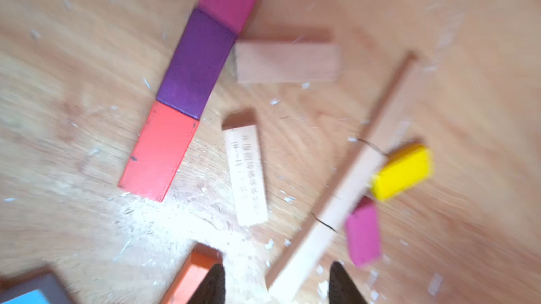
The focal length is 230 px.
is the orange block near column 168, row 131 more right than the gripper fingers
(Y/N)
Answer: N
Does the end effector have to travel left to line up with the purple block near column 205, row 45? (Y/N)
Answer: Y
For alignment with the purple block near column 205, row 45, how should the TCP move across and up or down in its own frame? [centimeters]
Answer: left 5 cm, up 7 cm
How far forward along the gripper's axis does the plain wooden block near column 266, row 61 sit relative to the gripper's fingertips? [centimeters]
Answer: 11 cm
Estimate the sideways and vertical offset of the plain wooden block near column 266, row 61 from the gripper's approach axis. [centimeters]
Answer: left 1 cm, up 6 cm
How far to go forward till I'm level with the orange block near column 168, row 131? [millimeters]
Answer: 81 mm
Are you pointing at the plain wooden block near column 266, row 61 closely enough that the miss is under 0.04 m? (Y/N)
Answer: N
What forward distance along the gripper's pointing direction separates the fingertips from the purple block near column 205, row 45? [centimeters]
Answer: 10 cm
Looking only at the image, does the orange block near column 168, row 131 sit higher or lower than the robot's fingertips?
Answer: higher
